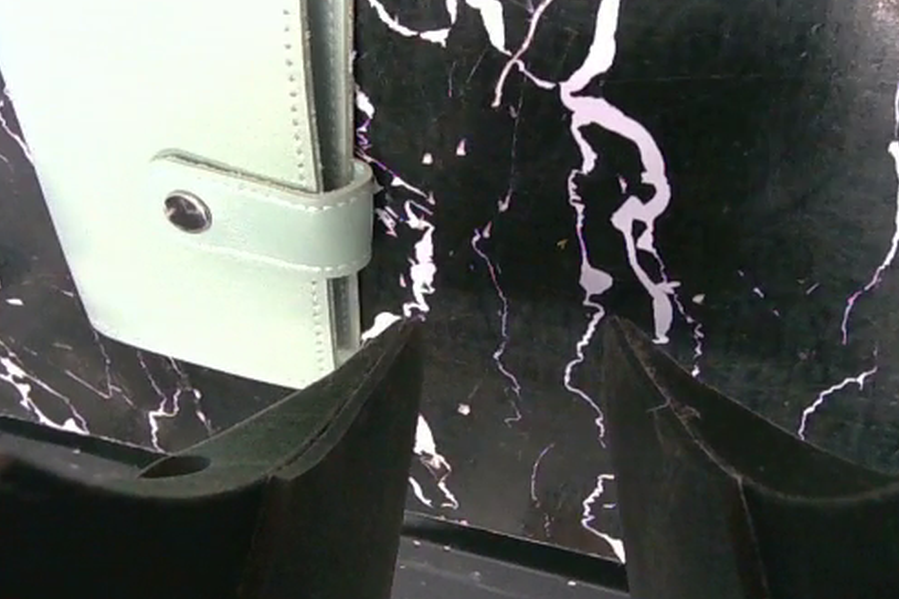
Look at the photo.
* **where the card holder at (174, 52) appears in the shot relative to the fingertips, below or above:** above
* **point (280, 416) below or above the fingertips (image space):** below
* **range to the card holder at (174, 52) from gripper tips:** 8 cm
